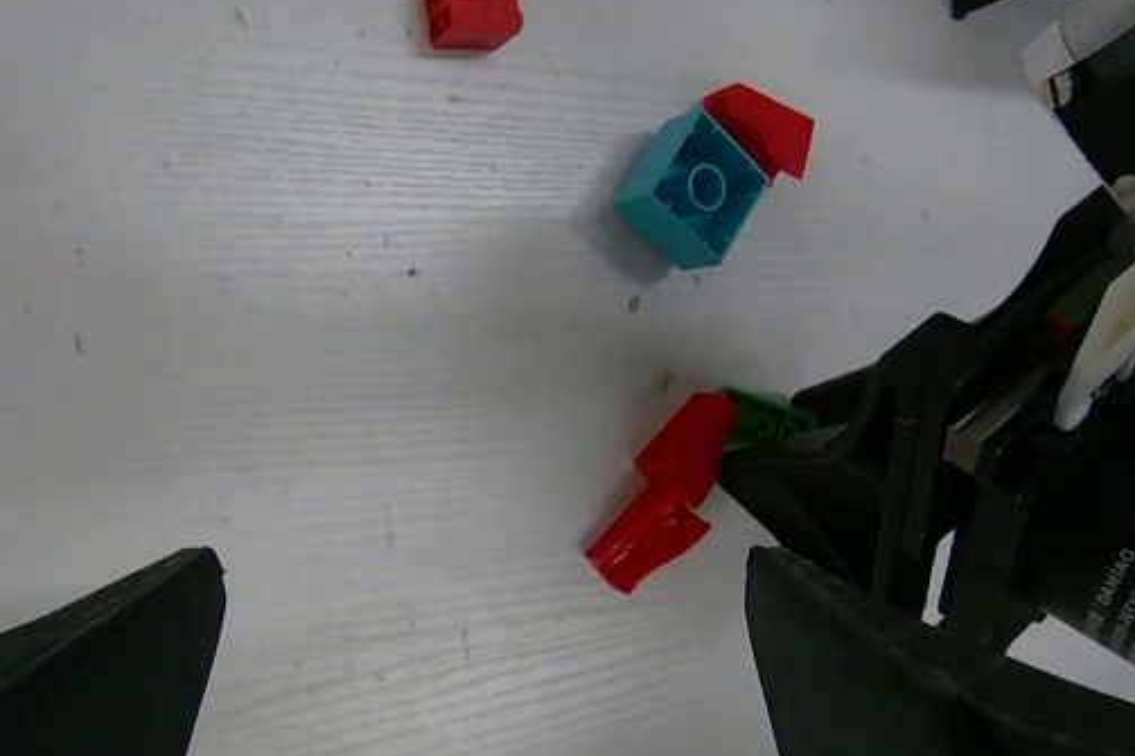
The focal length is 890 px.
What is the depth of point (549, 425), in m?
0.260
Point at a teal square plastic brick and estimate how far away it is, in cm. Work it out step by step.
Pixel: (689, 197)
Edges: (652, 242), (734, 141)
Size in the image = √((734 - 652)² + (242 - 141)²) = 130 px
Physical size ≈ 3.6 cm
Distance from the camera = focal length · physical size / size in the image = 890 · 3.6 / 130 = 24.6 cm
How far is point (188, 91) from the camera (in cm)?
21.0
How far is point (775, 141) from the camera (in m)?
0.268
